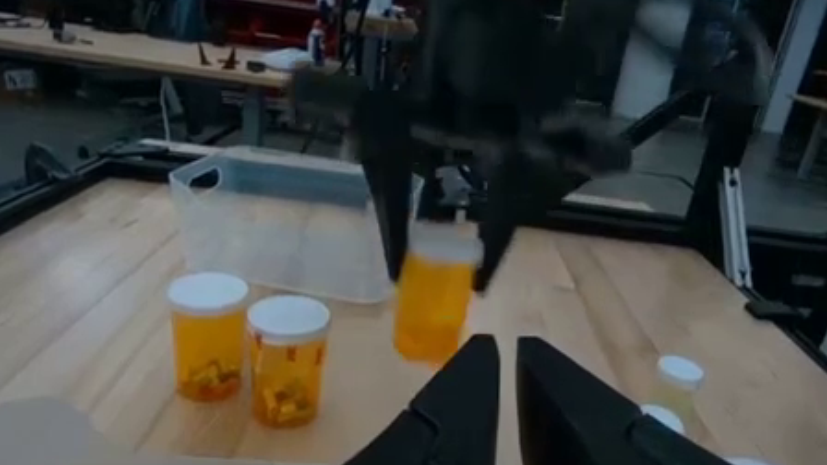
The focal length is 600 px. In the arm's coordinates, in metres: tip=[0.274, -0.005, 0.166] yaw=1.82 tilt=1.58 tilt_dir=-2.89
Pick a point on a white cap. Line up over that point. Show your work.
White cap: at (447, 244)
Going straight down, the gripper lands: below the image
Gap right in the image: about -0.013 m
Gap up in the image: about 0.213 m
Image right, in the arm's axes = (cos(yaw), sin(yaw)) = (cos(1.82), sin(1.82)) = (-0.247, 0.969)
Image up, in the arm's axes = (-sin(yaw), cos(yaw)) = (-0.969, -0.247)
Move = gap right * image right + gap up * image up = -0.013 * (-0.247, 0.969) + 0.213 * (-0.969, -0.247) = (-0.203, -0.065) m
Target = tip + move = (0.274, -0.005) + (-0.203, -0.065) = (0.071, -0.070) m
Length of the move = sqrt((-0.203)^2 + (-0.065)^2) = 0.213 m
Lined up before moving (within 0.02 m)? 0.213 >= 0.02, so no
